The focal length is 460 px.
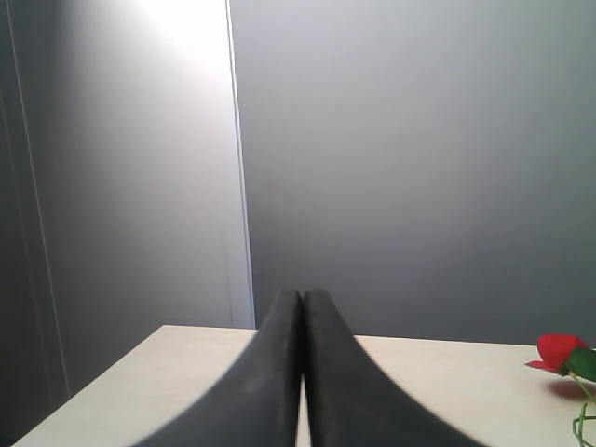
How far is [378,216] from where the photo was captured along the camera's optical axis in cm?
83.8

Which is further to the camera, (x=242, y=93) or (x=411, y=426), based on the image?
(x=242, y=93)

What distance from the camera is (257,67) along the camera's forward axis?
0.758 meters

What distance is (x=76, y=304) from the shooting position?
1076mm

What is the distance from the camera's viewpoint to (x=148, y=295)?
102.7 centimetres

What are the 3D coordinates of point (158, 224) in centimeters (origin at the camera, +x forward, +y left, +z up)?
(95.3, 28.5, -4.6)

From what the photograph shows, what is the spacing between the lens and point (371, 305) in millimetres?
911

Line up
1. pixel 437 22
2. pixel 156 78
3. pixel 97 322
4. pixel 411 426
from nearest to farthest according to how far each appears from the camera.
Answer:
1. pixel 411 426
2. pixel 437 22
3. pixel 156 78
4. pixel 97 322

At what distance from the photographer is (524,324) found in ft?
2.831

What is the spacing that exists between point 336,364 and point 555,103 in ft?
2.490

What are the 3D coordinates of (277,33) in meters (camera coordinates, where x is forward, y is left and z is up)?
(0.720, 0.029, 0.264)

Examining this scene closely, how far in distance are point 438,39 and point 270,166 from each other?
1.139 ft

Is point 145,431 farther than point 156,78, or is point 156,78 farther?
point 156,78

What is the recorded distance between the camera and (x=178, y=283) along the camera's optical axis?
0.999 metres

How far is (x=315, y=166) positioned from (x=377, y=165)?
110 millimetres

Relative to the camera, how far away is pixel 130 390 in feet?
2.067

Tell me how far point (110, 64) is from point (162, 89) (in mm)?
102

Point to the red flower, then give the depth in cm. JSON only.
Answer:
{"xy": [559, 352], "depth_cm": 55.7}
